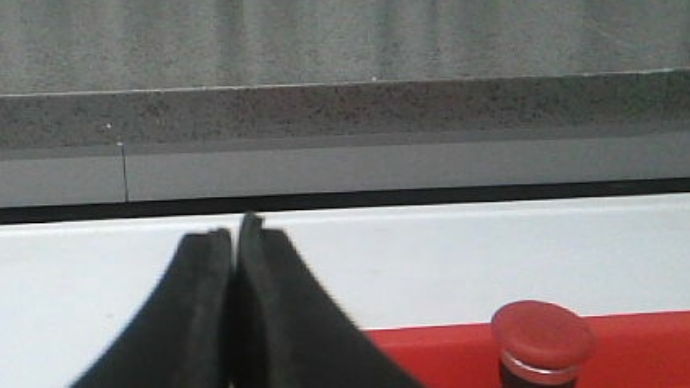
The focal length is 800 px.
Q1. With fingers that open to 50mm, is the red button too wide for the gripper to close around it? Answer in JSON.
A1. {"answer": false}

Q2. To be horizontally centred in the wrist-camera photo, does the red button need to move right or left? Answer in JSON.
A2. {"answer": "left"}

